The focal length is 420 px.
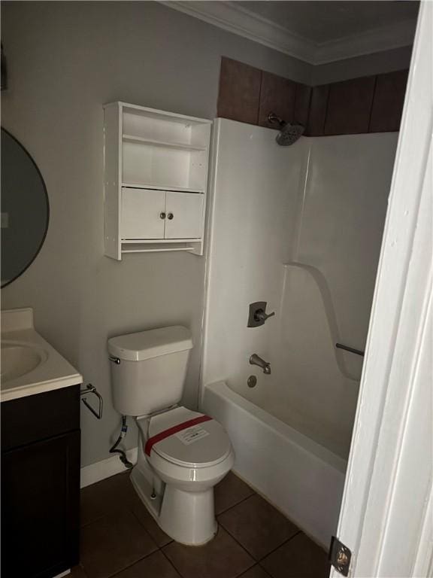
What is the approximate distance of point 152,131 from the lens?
1.98 metres

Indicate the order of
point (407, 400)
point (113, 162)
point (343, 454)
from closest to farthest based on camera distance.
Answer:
1. point (407, 400)
2. point (113, 162)
3. point (343, 454)

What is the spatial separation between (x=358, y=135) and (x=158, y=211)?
121cm

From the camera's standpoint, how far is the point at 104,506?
199 cm

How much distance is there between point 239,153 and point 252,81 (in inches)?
14.9

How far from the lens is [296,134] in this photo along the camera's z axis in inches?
92.1

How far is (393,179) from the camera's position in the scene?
23.8 inches

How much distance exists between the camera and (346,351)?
2.42 metres

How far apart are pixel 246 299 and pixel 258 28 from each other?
56.1 inches

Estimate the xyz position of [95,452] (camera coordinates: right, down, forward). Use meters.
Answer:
(-0.60, 0.82, 2.11)

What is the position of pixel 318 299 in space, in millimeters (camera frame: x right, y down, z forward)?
(611, 65, 2537)

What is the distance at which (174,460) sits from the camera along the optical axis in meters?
1.74

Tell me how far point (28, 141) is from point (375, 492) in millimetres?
1637

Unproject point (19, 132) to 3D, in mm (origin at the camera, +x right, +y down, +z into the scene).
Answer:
(-749, -592, 1604)

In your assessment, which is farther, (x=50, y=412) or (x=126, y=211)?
(x=126, y=211)

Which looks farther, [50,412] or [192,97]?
[192,97]

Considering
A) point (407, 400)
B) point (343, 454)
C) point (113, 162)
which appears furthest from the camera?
point (343, 454)

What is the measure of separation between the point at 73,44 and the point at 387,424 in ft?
5.75

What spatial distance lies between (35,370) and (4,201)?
0.67 meters

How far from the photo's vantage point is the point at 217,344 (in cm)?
242

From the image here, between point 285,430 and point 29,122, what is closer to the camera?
point 29,122

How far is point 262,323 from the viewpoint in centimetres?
261

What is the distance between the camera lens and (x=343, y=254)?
2438 millimetres
